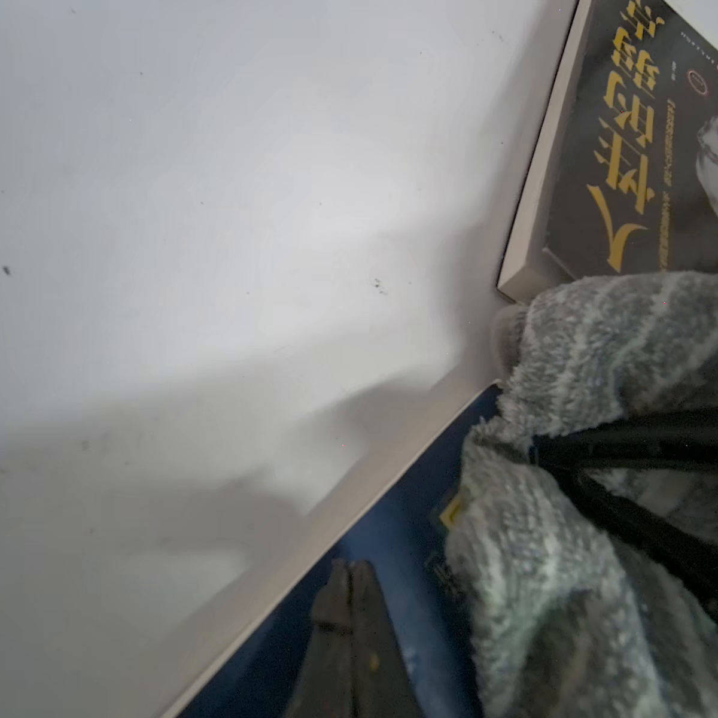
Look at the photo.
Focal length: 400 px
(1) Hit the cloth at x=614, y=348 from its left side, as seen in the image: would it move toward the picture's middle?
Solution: No
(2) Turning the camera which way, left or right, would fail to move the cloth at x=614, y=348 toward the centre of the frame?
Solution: Left
